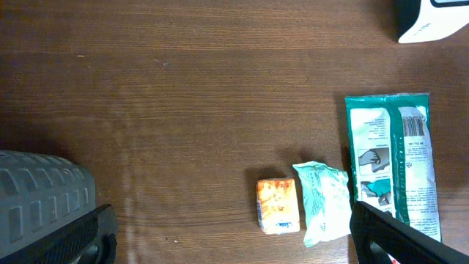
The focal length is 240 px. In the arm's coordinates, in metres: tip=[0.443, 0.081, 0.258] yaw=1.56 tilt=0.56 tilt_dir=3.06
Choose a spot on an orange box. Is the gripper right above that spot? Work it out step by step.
Orange box: at (277, 201)
Going straight down, the gripper lands at: (226, 172)
Gap right in the picture ≈ 0.071 m
Gap up in the picture ≈ -0.038 m
Picture right, in the arm's axes = (cos(yaw), sin(yaw)) = (cos(1.56), sin(1.56)) = (0.011, 1.000)
Picture up, in the arm's axes = (-sin(yaw), cos(yaw)) = (-1.000, 0.011)
Move = gap right × picture right + gap up × picture up = 0.071 × (0.011, 1.000) + (-0.038) × (-1.000, 0.011) = (0.039, 0.071) m
Goal = tip + move = (0.443, 0.081) + (0.039, 0.071) = (0.482, 0.152) m
Distance to move = √(0.039² + 0.071²) = 0.081 m
Lined up (within 0.02 m)? 0.081 ≥ 0.02, so no
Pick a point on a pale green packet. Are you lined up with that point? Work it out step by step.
Pale green packet: at (326, 196)
Going straight down, the gripper lands at: (226, 172)
Gap right in the picture ≈ 0.134 m
Gap up in the picture ≈ -0.030 m
Picture right, in the arm's axes = (cos(yaw), sin(yaw)) = (cos(1.56), sin(1.56)) = (0.011, 1.000)
Picture up, in the arm's axes = (-sin(yaw), cos(yaw)) = (-1.000, 0.011)
Move = gap right × picture right + gap up × picture up = 0.134 × (0.011, 1.000) + (-0.030) × (-1.000, 0.011) = (0.031, 0.134) m
Goal = tip + move = (0.443, 0.081) + (0.031, 0.134) = (0.474, 0.215) m
Distance to move = √(0.031² + 0.134²) = 0.138 m
Lined up (within 0.02 m)? 0.138 ≥ 0.02, so no
